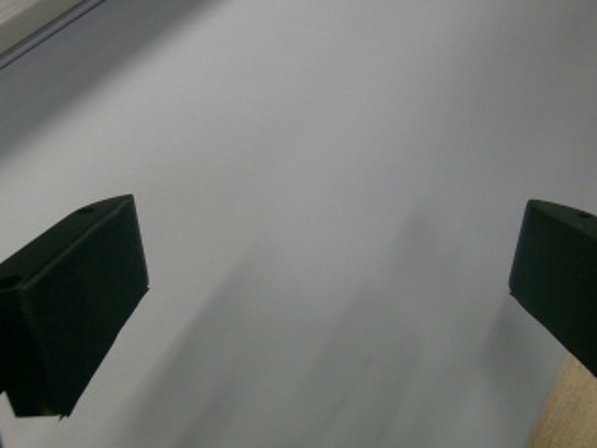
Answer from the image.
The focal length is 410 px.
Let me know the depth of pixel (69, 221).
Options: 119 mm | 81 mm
81 mm

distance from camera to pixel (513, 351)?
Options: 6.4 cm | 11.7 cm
11.7 cm

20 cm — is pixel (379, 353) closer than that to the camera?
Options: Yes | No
Yes

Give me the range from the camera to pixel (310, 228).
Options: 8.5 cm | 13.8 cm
13.8 cm

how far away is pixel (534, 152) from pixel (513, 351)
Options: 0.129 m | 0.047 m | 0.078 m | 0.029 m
0.078 m

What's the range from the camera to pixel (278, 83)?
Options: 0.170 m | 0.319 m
0.170 m

